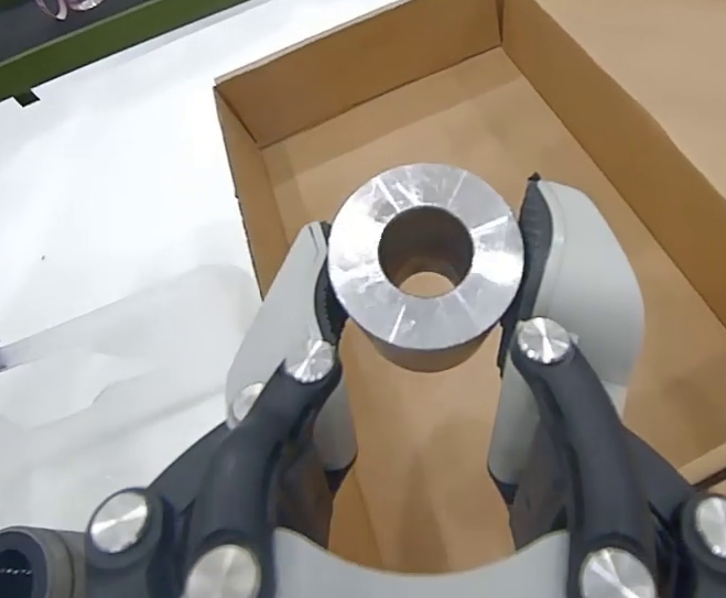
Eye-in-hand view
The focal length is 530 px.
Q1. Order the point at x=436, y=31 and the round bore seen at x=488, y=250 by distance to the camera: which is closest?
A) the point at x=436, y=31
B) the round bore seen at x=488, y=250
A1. B) the round bore seen at x=488, y=250

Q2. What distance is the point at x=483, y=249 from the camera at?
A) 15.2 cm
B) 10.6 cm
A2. B) 10.6 cm

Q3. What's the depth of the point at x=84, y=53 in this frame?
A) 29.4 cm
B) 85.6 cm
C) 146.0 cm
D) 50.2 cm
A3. B) 85.6 cm

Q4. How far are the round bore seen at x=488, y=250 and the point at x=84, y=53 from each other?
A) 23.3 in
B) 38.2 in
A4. B) 38.2 in

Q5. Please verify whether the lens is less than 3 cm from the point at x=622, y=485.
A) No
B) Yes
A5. A) No

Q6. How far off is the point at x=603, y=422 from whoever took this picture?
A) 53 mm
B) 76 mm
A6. B) 76 mm

